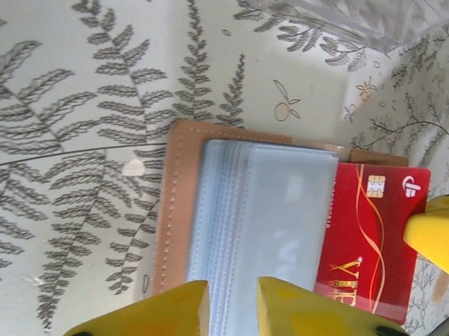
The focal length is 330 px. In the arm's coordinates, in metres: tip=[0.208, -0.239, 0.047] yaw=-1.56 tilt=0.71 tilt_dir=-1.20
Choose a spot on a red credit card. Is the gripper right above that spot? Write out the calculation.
Red credit card: at (371, 234)
Where the gripper would land: (175, 254)
Gap right in the picture ~ 0.095 m
Gap up in the picture ~ -0.011 m (as if seen from straight overhead; perspective puts the point's pixel above the landing spot)
Picture right, in the arm's axes = (cos(yaw), sin(yaw)) = (cos(-1.56), sin(-1.56)) = (0.011, -1.000)
Picture up, in the arm's axes = (-sin(yaw), cos(yaw)) = (1.000, 0.011)
Move = gap right * picture right + gap up * picture up = 0.095 * (0.011, -1.000) + (-0.011) * (1.000, 0.011) = (-0.010, -0.095) m
Goal = tip + move = (0.208, -0.239) + (-0.010, -0.095) = (0.198, -0.334) m
Distance to move = sqrt((-0.010)**2 + (-0.095)**2) = 0.096 m
Lined up (within 0.02 m)? 0.096 >= 0.02, so no
